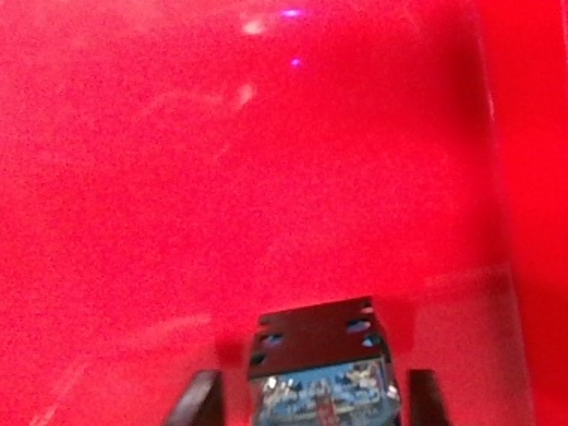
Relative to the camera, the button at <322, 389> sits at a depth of 0.13m.
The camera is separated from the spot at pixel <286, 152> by 0.15m.
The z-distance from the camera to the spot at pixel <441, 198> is 0.15m.
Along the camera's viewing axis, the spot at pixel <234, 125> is 0.14m out.
